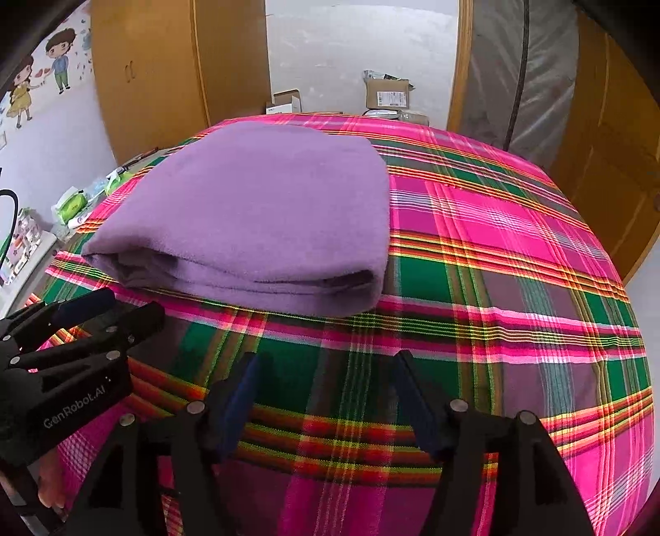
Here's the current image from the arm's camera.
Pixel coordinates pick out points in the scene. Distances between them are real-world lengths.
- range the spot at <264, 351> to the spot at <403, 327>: 2.9 inches
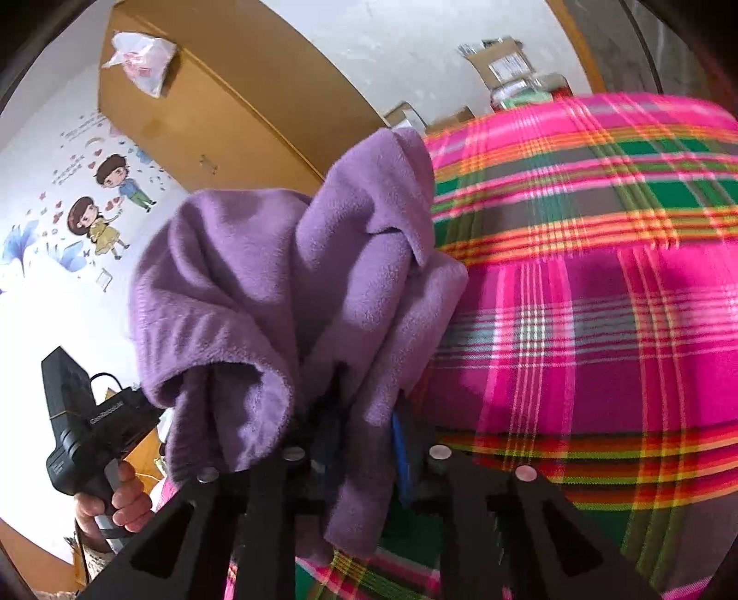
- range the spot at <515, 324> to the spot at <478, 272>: 2.0 inches
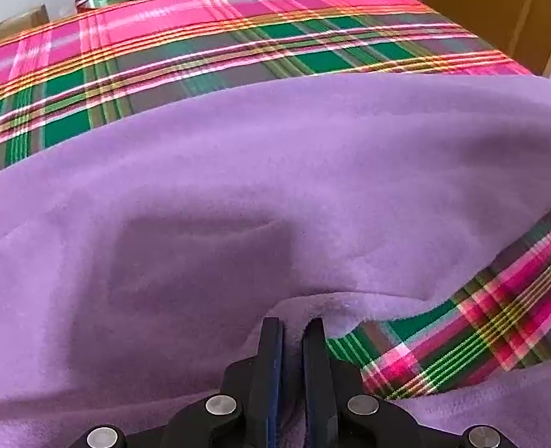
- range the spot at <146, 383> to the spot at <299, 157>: 5.4 inches
